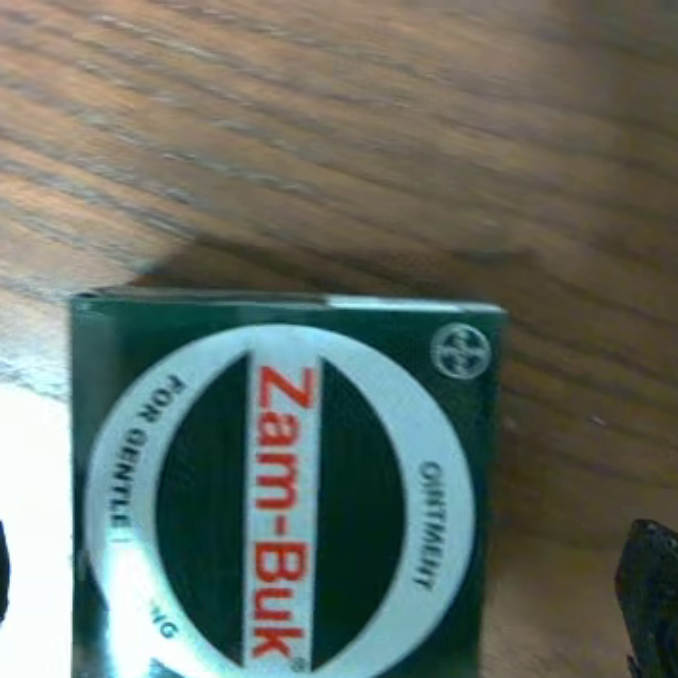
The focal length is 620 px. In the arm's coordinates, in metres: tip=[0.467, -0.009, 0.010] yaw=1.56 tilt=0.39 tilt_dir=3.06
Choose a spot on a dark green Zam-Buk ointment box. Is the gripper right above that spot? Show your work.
Dark green Zam-Buk ointment box: pixel (279, 480)
Spot straight below the gripper: (310, 568)
Error right in the picture ≈ -0.004 m
Error up in the picture ≈ 0.015 m
Picture right, in the arm's axes = (cos(yaw), sin(yaw)) = (cos(1.56), sin(1.56)) = (0.011, 1.000)
Picture up, in the arm's axes = (-sin(yaw), cos(yaw)) = (-1.000, 0.011)
Move = error right · picture right + error up · picture up = -0.004 · (0.011, 1.000) + 0.015 · (-1.000, 0.011) = (-0.015, -0.004) m
New position = tip + move = (0.467, -0.009) + (-0.015, -0.004) = (0.452, -0.013) m
Distance to move = √((-0.015)² + (-0.004)²) = 0.016 m
Lined up (within 0.02 m)? 0.016 < 0.02, so yes
